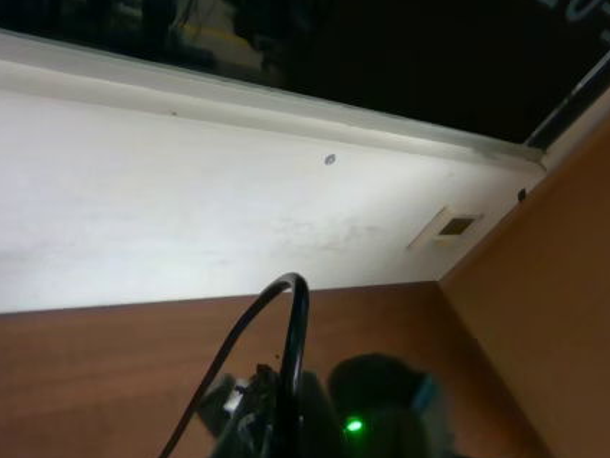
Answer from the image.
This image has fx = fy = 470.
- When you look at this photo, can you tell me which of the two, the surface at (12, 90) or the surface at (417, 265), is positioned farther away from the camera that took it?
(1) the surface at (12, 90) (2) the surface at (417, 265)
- 2
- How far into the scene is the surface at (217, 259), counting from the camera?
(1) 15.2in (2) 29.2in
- 2
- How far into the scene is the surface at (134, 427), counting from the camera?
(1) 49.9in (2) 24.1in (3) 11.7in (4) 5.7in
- 2
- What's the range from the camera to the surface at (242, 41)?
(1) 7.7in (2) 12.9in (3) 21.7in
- 3
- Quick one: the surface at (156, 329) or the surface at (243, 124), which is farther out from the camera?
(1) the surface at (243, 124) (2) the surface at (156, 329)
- 2
